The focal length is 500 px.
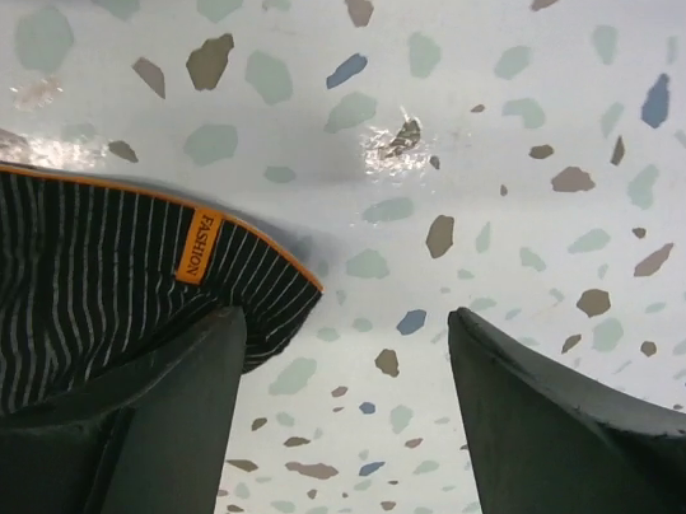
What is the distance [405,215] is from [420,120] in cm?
3.9

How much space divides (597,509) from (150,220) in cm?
16.5

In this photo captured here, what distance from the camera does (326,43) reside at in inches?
6.65

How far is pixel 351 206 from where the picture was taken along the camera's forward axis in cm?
20.0

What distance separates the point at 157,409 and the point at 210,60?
12.2 cm

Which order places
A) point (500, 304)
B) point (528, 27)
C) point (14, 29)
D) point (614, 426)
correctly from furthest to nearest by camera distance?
point (500, 304)
point (528, 27)
point (14, 29)
point (614, 426)

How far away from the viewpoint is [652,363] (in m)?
0.285

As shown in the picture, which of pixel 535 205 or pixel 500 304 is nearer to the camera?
pixel 535 205

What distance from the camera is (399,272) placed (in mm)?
221

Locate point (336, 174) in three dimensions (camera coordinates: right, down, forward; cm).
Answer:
(-0.2, -3.2, 19.3)

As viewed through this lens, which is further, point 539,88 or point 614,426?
point 539,88

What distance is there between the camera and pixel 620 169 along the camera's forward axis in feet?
0.704

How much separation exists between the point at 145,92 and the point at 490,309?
17.5 cm

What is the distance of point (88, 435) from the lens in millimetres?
63

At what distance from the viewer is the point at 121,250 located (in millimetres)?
185

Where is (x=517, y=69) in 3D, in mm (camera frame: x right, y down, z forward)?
(65, -70, 185)

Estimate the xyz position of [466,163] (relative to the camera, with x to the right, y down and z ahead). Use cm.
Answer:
(4.9, -3.7, 20.0)

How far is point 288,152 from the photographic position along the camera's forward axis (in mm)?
185

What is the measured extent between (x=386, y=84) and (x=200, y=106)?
0.065 metres

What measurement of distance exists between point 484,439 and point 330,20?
0.445 ft

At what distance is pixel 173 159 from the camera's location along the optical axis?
179 millimetres

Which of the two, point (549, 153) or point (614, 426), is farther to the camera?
point (549, 153)

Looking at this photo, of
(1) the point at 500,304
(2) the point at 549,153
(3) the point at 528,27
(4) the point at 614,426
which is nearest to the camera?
(4) the point at 614,426
